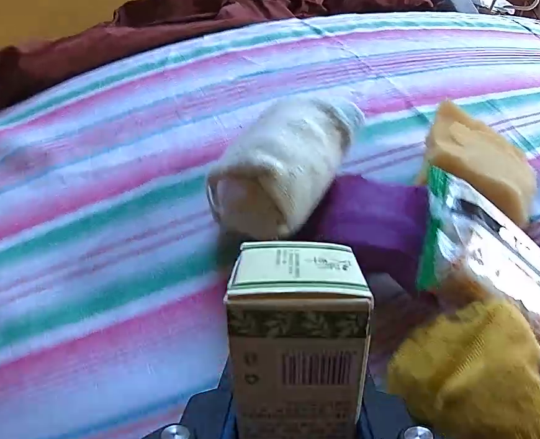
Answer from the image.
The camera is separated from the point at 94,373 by 0.134 m.
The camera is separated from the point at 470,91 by 0.269 m.
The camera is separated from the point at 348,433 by 0.081 m.
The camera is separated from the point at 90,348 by 0.141 m.
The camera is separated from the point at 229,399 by 0.088 m.
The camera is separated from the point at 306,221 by 0.158 m.
